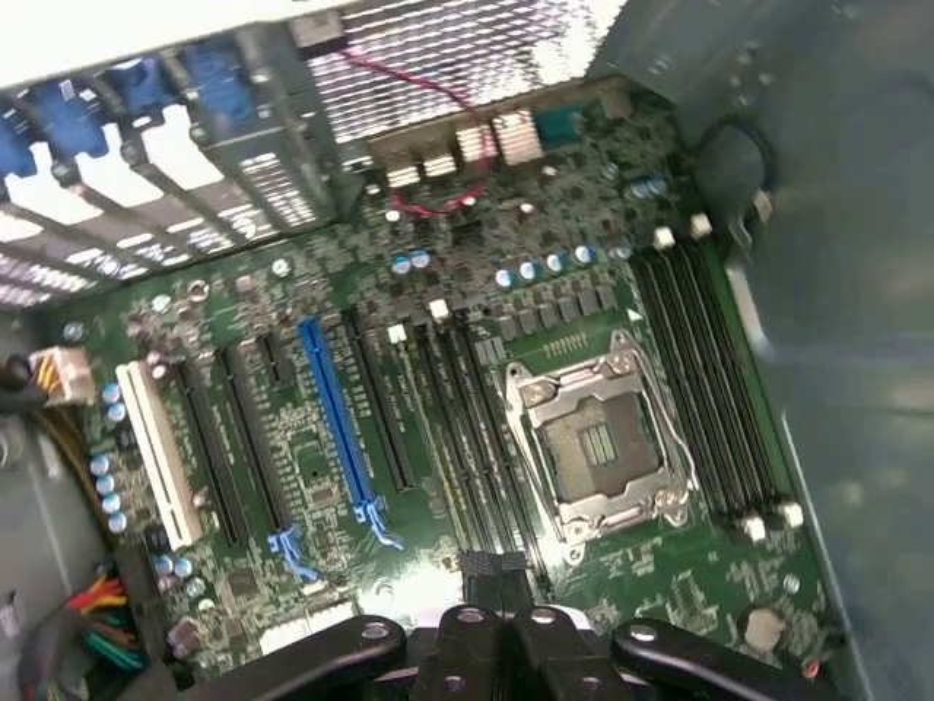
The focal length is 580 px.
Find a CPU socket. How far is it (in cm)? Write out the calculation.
Position in the image: (607, 459)
Edge pixels: (572, 365), (631, 525)
Size in the image = sqrt((631 - 572)**2 + (525 - 365)**2) = 171 px
True size ~ 8.5 cm
Distance from the camera = focal length * true size / size in the image = 580 * 8.5 / 171 = 28.8 cm
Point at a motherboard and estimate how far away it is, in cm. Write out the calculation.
Position in the image: (368, 400)
Edge pixels: (151, 556), (751, 361)
Size in the image = sqrt((751 - 151)**2 + (556 - 361)**2) = 631 px
True size ~ 31.1 cm
Distance from the camera = focal length * true size / size in the image = 580 * 31.1 / 631 = 28.6 cm
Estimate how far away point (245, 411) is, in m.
0.268
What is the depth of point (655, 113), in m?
0.299
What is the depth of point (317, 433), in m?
0.279
